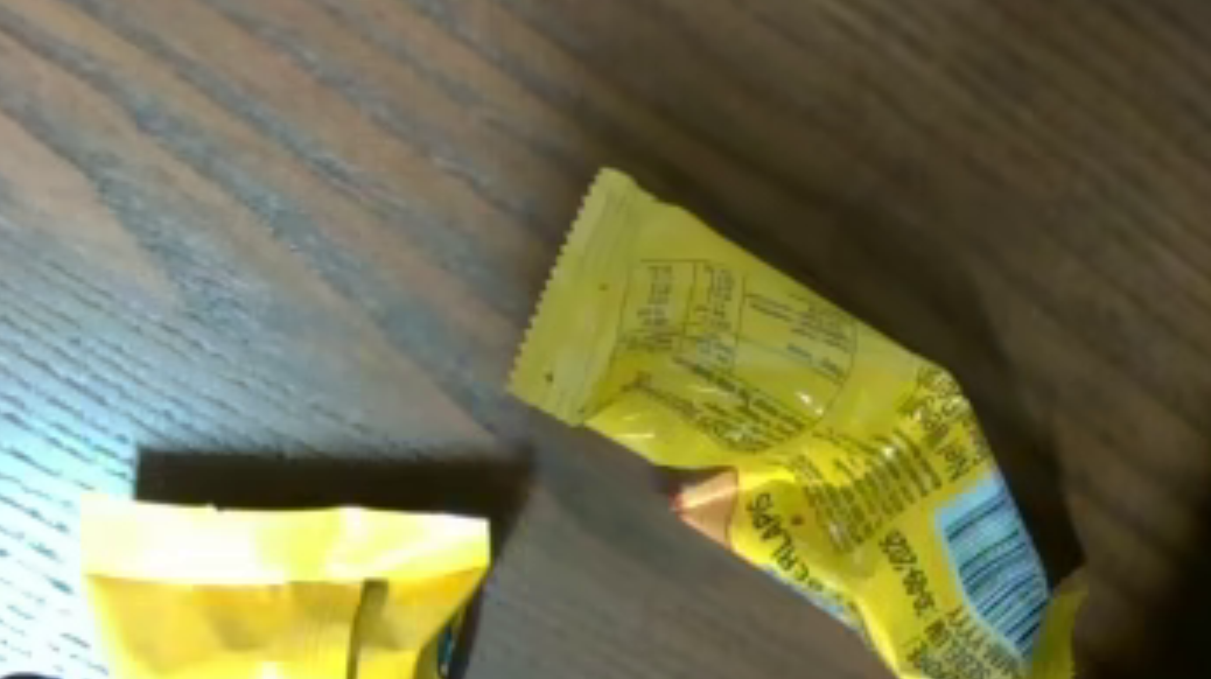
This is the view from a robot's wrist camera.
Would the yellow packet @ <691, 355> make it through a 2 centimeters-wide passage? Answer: no
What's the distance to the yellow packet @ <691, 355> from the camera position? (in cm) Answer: 16.5 centimeters
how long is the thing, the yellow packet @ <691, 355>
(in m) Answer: 0.101 meters
